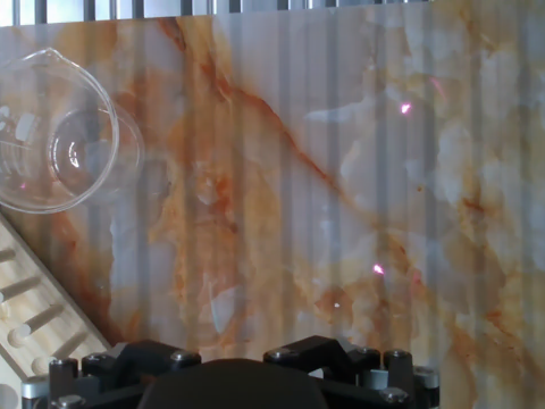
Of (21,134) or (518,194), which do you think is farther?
(518,194)

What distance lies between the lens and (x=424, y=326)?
1.451 ft

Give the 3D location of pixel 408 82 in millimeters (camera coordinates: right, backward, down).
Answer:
(114, -439, -103)

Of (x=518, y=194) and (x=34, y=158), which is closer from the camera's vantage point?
(x=34, y=158)

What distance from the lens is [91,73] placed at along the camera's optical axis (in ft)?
1.37

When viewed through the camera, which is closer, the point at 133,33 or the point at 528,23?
the point at 133,33

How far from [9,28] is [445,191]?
387 millimetres

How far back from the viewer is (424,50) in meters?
0.44

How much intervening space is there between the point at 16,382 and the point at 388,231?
0.30 m

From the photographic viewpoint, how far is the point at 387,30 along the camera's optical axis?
437 mm

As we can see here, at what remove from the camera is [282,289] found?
1.418 ft

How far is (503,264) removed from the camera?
0.45 meters

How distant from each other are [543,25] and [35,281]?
470 mm

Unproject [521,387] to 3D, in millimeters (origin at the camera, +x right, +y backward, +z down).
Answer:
(210, -449, 155)

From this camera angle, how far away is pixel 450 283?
444mm

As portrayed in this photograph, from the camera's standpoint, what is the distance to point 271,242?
431mm

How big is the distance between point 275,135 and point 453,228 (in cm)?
16.9

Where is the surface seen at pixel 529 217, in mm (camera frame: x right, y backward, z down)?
(216, -449, 11)

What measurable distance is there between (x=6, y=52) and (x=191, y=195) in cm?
19.2

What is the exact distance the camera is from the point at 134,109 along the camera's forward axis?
42.0 cm

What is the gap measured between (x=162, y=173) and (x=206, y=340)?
0.472 ft
